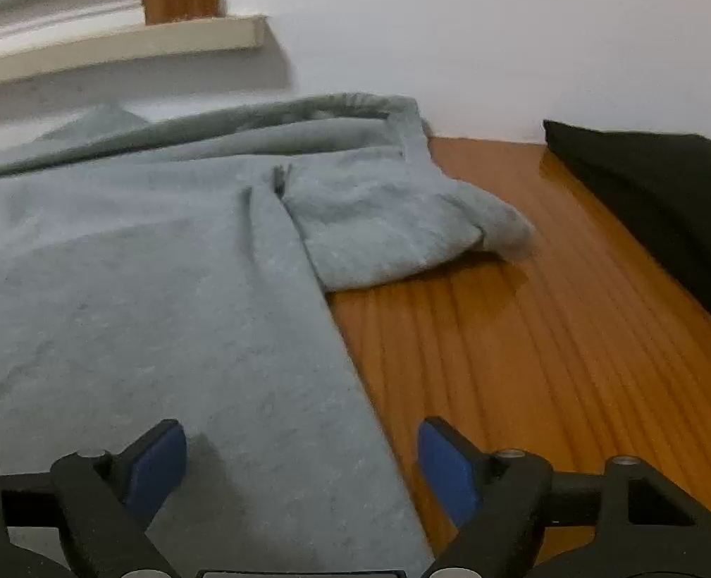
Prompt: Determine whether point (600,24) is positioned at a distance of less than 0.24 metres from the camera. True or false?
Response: false

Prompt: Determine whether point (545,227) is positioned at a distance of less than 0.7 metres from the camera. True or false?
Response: true

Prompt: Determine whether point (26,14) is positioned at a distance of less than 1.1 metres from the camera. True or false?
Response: true

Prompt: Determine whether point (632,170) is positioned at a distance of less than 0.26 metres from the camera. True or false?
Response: false

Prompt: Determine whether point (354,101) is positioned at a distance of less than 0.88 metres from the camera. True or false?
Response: true

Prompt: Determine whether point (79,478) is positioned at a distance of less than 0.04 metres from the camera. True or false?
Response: false

